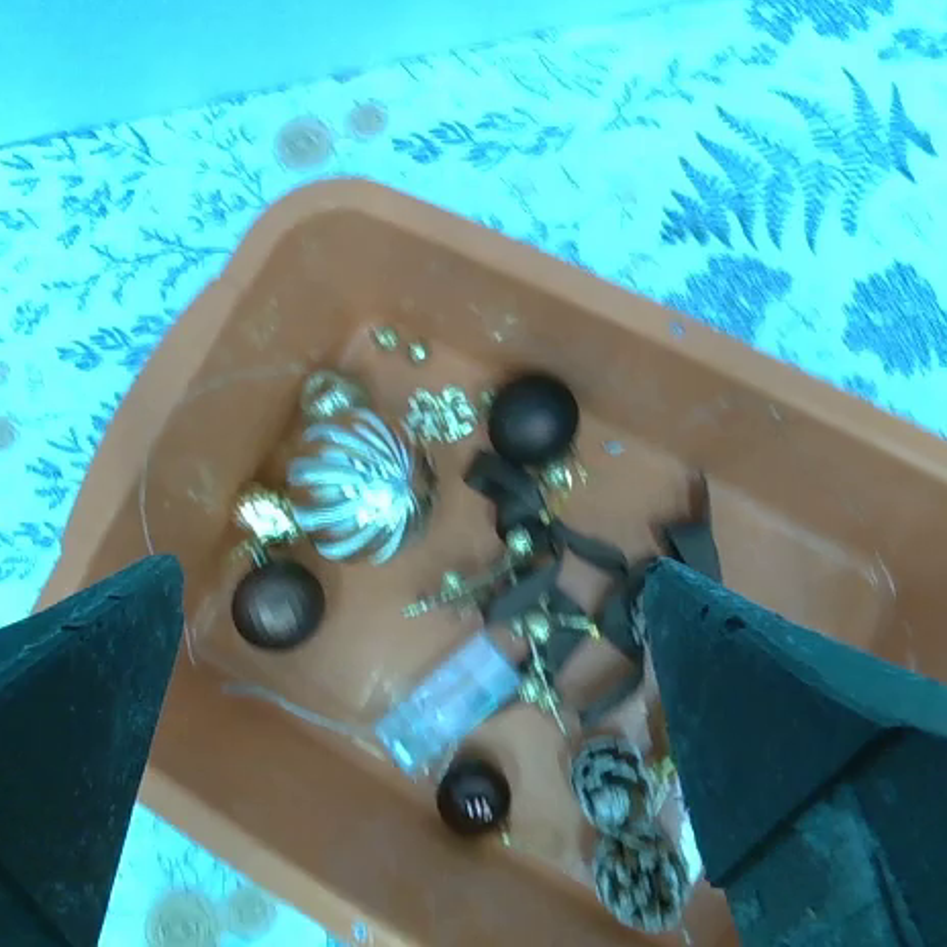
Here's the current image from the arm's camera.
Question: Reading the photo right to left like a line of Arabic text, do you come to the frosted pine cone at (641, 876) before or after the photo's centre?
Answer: before

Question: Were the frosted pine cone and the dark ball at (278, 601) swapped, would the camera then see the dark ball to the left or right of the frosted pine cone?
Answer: right

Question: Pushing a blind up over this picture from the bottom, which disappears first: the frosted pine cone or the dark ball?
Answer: the frosted pine cone

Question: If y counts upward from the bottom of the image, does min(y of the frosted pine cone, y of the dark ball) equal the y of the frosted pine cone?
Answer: yes

